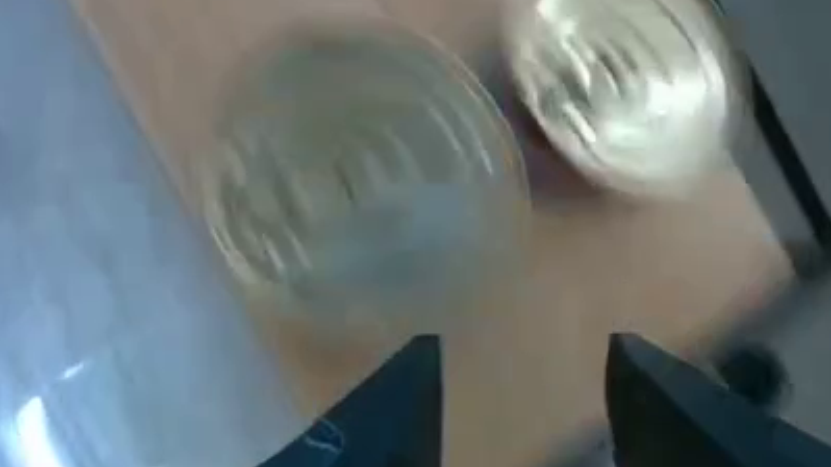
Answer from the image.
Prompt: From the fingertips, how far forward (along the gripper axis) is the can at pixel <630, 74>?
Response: 13.5 centimeters

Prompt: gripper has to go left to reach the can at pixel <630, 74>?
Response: no

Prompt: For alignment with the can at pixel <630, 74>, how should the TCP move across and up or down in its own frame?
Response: right by 3.9 centimeters, up by 3.4 centimeters

